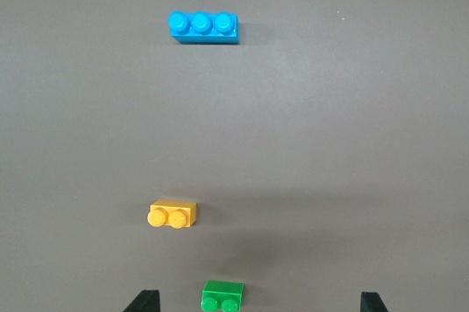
> Is a gripper opening of 5 inches wide enough to fit around the green two-stud brick at (221,294)? Return JSON.
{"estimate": true}
> the spot where the block at (189,27) is: what camera-relative move (left/right, up/down, forward/back) gets the green two-stud brick at (221,294) there? Give it in inches. Positive means right and up and forward. Return JSON.
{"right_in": -1.3, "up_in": 15.7, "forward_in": -2.7}
